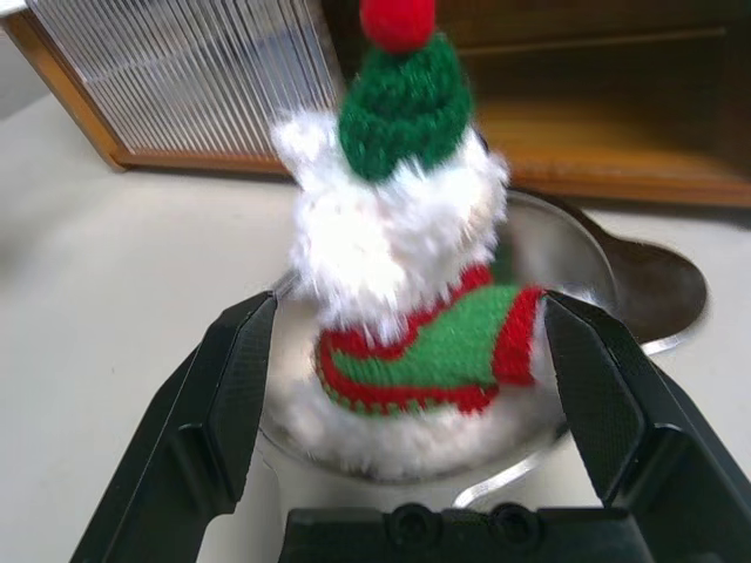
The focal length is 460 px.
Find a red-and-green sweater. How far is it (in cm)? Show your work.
Location: (462, 348)
Opposite edges: (333, 400), (534, 314)
Apparent span = √((534 - 333)² + (400 - 314)²) = 219 px
Physical span ≈ 6.9 cm
Depth = focal length · physical span / apparent span = 460 · 6.9 / 219 = 14.5 cm
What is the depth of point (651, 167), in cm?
21.8
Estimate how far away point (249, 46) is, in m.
0.266
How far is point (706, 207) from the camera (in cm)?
22.2
